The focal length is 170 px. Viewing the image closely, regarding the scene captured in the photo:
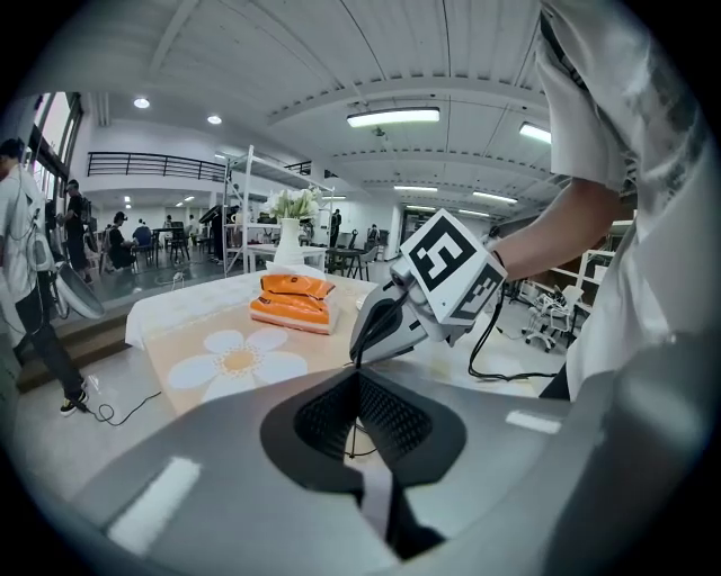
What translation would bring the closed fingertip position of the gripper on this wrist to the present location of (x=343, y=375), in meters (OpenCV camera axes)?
(-0.015, 0.004, -0.013)

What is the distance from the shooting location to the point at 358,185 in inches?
175.73

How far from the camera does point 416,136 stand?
7.883ft

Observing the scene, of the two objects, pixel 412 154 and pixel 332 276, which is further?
pixel 412 154

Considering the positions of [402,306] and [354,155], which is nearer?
[402,306]

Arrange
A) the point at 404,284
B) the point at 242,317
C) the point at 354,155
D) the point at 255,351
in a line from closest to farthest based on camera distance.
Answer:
1. the point at 404,284
2. the point at 255,351
3. the point at 242,317
4. the point at 354,155

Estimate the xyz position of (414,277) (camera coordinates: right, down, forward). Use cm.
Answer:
(6.1, -0.6, 16.7)

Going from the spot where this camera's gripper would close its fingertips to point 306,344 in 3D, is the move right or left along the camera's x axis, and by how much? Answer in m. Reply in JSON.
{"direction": "left", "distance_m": 0.081}

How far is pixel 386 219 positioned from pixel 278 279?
4.877 m

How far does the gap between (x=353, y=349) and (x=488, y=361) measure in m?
0.230

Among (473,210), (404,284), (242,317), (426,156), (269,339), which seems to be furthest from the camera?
(473,210)

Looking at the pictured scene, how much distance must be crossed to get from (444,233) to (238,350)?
0.965 ft

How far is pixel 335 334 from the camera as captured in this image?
283 millimetres

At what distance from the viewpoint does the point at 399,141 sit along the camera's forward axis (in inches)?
104.75

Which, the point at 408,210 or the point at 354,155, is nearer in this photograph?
the point at 354,155

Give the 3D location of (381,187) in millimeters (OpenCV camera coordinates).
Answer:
(781, -2801, 4505)

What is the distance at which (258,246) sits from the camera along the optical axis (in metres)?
1.852

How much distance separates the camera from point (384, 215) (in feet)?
15.325

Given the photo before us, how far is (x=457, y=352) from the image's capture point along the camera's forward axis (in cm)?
25.0

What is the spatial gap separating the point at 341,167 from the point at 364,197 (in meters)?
1.090

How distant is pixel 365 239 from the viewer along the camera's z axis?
4826 millimetres

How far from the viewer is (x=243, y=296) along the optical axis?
382 millimetres

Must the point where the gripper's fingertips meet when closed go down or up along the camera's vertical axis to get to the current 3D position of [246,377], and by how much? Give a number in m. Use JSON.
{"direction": "down", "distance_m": 0.061}

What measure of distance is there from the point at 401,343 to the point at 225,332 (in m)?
0.277

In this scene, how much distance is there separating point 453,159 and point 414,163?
0.979 meters

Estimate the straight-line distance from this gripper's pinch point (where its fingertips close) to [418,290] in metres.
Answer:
0.090

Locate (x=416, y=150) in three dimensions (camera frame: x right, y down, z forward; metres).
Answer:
(1.292, -2.794, 2.885)
